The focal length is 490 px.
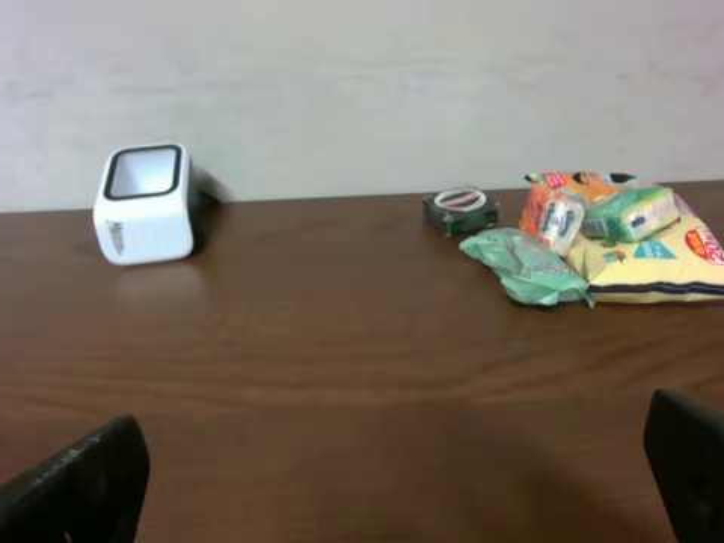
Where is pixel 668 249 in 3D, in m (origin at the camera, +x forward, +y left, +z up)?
(0.370, -0.240, 0.017)

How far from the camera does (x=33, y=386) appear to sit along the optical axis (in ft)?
1.173

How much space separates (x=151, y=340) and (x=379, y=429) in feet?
0.670

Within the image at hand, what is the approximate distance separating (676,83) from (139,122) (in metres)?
0.603

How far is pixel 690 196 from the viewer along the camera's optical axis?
557 mm

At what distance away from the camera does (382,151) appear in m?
0.569

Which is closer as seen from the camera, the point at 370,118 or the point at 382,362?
the point at 382,362

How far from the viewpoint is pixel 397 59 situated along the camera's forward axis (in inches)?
20.22

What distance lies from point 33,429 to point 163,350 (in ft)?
0.308

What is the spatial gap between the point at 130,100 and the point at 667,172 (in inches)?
24.97

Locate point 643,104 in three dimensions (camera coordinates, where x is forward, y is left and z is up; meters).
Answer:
(0.537, -0.319, 0.189)

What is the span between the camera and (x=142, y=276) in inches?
18.82

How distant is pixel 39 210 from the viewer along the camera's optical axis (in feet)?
2.061

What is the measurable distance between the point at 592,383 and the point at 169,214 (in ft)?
1.262

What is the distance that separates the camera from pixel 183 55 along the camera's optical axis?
1.708ft

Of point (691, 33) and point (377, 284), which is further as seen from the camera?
point (691, 33)

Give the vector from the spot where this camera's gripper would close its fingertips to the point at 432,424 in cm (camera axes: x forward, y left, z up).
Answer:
(20.9, -4.0, -6.1)

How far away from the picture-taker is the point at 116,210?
1.515 ft

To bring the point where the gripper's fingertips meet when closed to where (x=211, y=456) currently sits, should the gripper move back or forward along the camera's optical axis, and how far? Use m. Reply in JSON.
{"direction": "forward", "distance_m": 0.200}

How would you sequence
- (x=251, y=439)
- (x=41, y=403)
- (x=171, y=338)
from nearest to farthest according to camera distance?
(x=251, y=439) → (x=41, y=403) → (x=171, y=338)

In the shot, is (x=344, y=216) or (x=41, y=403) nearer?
(x=41, y=403)

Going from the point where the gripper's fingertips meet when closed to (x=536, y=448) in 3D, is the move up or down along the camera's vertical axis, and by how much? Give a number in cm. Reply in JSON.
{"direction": "down", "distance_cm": 7.0}

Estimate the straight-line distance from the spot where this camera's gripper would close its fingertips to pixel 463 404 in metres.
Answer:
0.235

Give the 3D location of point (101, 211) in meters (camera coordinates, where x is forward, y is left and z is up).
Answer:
(0.463, 0.242, 0.055)

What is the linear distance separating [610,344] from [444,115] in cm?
31.1

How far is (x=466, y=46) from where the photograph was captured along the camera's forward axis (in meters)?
0.504

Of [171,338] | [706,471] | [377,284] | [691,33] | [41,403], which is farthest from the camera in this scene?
[691,33]
